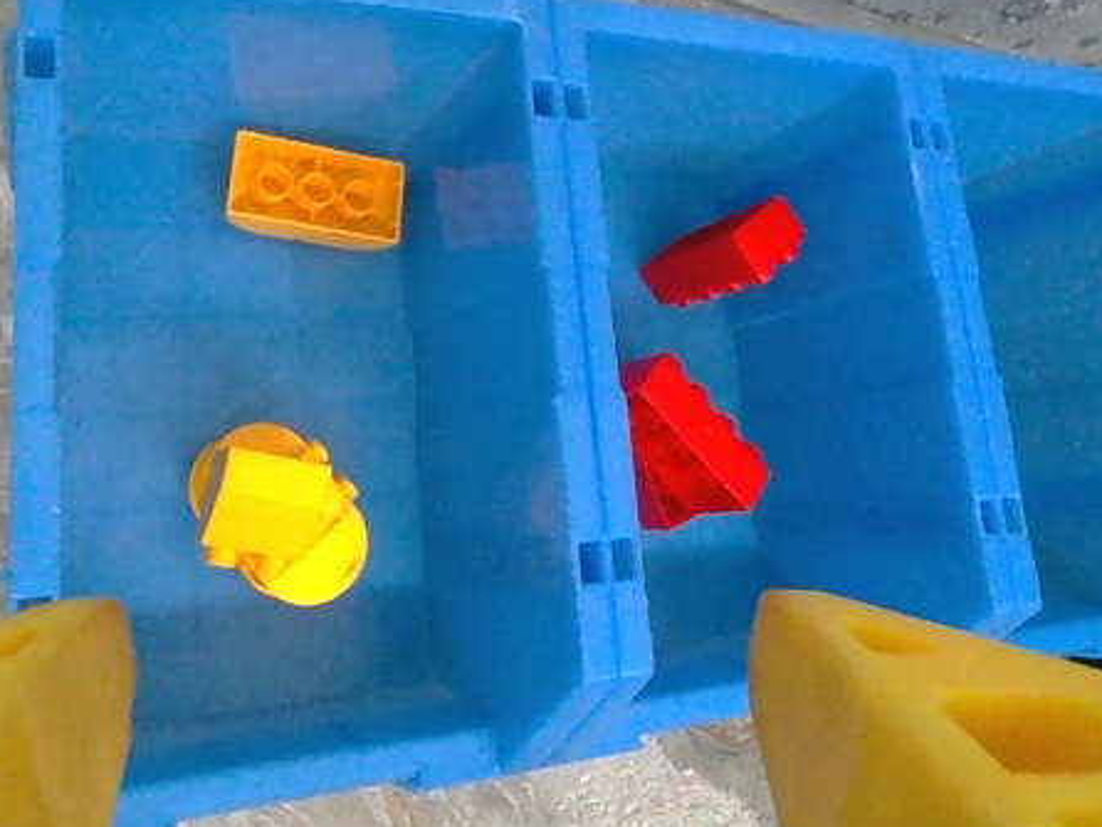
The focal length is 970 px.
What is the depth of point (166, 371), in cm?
34.3
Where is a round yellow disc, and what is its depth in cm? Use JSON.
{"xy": [322, 581], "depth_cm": 31.3}
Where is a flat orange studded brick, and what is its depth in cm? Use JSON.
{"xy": [317, 188], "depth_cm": 36.2}
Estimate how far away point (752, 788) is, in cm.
39.2
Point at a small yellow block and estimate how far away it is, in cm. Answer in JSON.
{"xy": [270, 502], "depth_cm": 28.3}
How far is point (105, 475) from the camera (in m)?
0.328
